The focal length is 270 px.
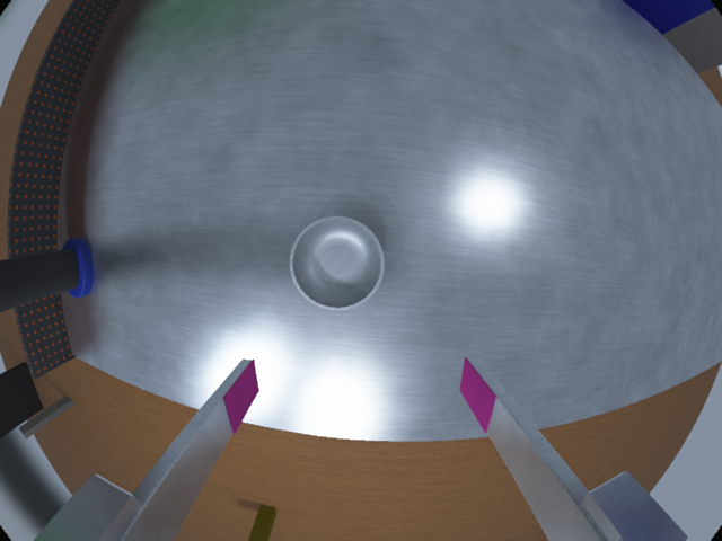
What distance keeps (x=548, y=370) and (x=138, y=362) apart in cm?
55.7

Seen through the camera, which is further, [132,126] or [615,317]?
[615,317]

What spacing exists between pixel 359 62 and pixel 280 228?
0.634ft

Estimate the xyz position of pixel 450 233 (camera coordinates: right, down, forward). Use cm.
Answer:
(8.7, -3.6, 25.5)

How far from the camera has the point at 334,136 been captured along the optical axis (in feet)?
0.796

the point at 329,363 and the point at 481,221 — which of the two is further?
the point at 329,363

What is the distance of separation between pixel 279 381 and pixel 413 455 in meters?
1.047

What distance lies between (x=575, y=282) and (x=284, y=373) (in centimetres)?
35.7

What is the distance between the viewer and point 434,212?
253 millimetres

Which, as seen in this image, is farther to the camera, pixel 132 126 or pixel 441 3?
pixel 132 126

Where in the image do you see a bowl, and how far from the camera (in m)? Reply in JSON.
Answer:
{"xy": [336, 263], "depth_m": 0.257}

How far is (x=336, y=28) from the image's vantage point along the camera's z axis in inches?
8.72

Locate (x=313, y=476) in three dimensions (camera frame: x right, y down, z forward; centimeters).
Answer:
(-22.6, 97.0, 103.0)

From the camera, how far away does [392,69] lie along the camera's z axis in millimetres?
230

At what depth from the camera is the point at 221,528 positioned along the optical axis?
1174 mm

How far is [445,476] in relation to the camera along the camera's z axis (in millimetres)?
1027

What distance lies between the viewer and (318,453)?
1003 millimetres

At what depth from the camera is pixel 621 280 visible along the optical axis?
260 millimetres
